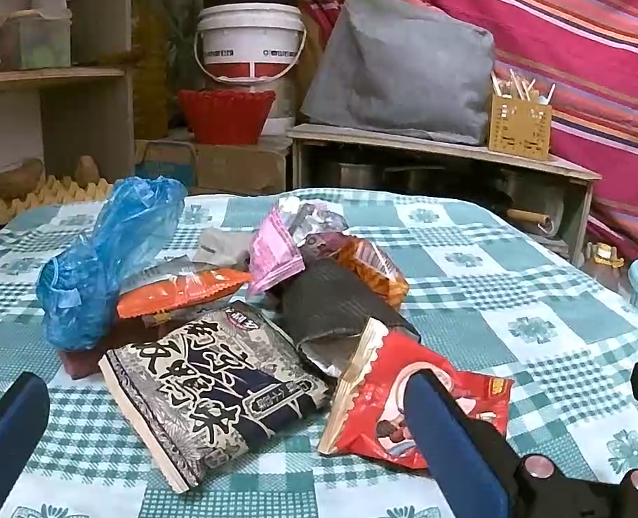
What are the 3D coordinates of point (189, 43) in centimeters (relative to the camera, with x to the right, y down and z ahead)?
(-35.7, -64.2, 112.5)

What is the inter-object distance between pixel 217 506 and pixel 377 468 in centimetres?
8.1

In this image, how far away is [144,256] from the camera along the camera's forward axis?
0.257m

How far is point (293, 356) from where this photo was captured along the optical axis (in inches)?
10.00

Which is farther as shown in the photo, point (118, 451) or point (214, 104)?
point (214, 104)

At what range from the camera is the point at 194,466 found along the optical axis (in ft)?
0.558

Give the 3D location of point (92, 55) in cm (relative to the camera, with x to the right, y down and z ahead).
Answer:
(-48.1, -46.1, 78.8)

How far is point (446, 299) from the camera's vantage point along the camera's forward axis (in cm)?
37.9

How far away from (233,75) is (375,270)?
0.942 m

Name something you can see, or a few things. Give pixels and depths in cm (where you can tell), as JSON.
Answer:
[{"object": "blue plastic bag", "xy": [112, 258], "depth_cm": 23.3}, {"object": "red wrapper", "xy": [393, 405]}, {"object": "black noodle packet", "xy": [217, 391], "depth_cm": 20.8}]

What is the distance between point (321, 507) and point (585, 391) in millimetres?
207

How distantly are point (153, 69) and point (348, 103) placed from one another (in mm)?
524

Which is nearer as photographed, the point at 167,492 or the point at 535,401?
the point at 167,492

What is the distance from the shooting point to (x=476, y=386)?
0.724ft

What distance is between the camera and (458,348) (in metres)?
0.305

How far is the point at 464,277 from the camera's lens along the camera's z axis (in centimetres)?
42.7

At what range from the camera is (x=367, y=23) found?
0.962m

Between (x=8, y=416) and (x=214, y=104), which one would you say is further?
(x=214, y=104)
